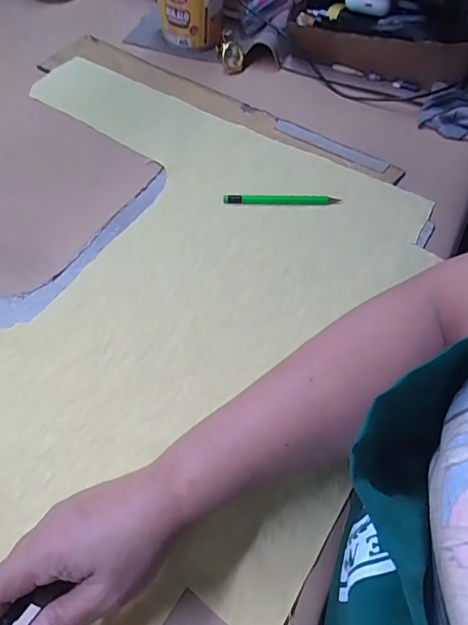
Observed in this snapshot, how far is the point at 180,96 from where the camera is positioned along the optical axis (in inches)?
21.58

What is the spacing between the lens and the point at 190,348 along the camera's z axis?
1.227ft

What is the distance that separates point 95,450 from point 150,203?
0.819 ft

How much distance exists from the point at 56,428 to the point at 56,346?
71 mm

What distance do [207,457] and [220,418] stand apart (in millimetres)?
26

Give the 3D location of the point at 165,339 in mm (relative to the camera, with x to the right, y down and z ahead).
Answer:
(-58, 23, 377)

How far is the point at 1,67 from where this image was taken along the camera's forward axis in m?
0.573

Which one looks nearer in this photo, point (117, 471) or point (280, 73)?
point (117, 471)

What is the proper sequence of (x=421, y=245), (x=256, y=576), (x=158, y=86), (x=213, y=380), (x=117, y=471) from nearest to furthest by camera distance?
(x=256, y=576), (x=117, y=471), (x=213, y=380), (x=421, y=245), (x=158, y=86)

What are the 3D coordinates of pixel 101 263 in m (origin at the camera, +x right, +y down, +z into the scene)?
(-0.122, -0.044, 0.410)

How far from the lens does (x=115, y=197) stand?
1.511 feet

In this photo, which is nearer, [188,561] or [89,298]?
[188,561]

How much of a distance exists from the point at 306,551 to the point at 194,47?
591 millimetres

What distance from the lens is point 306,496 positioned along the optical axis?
0.305m

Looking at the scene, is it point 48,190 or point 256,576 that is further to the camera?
point 48,190

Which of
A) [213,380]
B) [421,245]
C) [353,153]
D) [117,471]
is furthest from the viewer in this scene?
[353,153]

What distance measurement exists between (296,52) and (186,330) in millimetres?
404

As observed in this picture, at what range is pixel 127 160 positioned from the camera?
49.5cm

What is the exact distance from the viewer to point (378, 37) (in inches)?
21.04

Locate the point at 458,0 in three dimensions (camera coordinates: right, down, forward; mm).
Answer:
(240, -333, 506)

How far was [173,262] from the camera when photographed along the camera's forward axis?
1.368ft

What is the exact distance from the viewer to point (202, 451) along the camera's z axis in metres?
0.253

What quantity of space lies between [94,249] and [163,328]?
107mm
